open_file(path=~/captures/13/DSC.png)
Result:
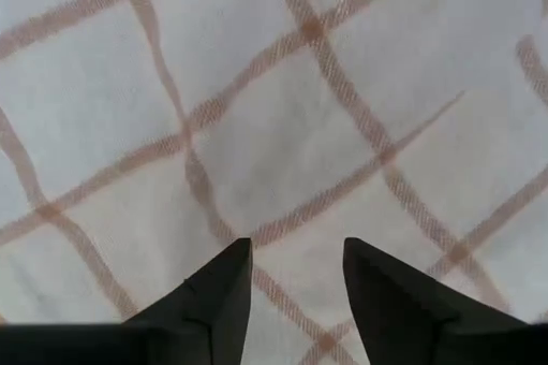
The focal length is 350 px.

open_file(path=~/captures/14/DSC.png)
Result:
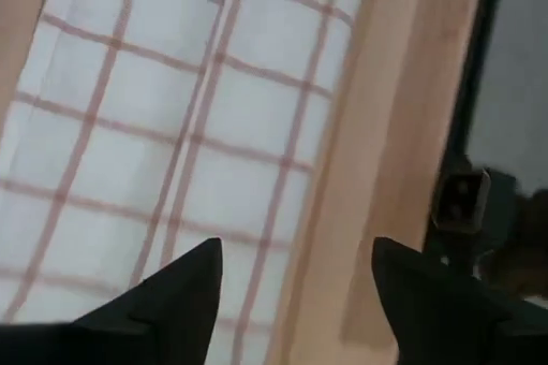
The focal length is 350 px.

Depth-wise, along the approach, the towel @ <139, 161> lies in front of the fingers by 15 cm.
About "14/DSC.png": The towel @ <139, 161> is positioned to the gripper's left.
